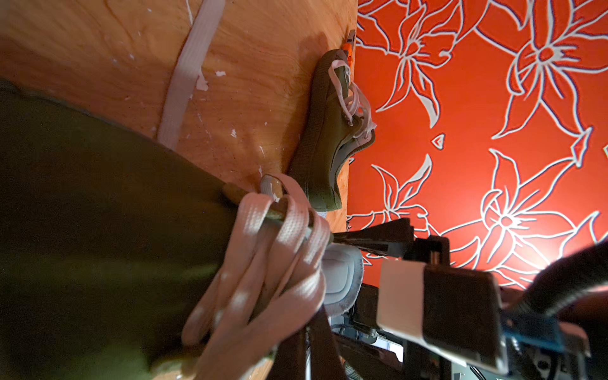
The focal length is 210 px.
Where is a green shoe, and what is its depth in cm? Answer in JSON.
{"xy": [338, 132], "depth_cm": 28.4}
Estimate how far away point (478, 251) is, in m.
0.65
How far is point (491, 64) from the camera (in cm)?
56.1
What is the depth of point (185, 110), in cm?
13.8
